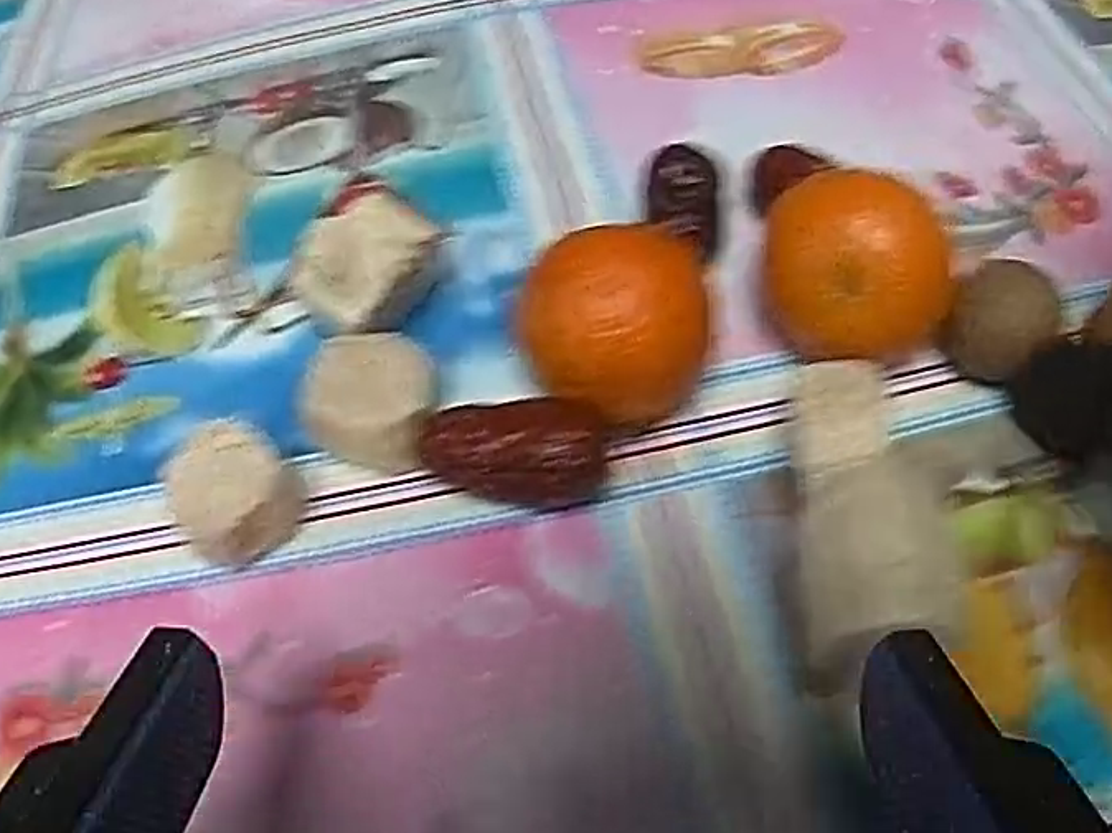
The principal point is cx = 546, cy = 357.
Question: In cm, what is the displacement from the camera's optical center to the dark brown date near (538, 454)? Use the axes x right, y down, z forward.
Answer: (-0.1, 1.3, 15.6)

